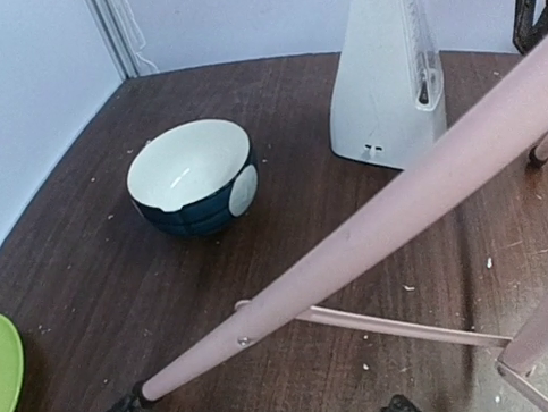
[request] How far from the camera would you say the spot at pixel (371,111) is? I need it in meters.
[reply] 0.32m
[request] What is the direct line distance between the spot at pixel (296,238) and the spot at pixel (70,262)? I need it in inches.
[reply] 9in
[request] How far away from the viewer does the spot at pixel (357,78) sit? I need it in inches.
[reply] 12in
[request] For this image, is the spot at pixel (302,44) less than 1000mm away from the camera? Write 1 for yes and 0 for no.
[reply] 1
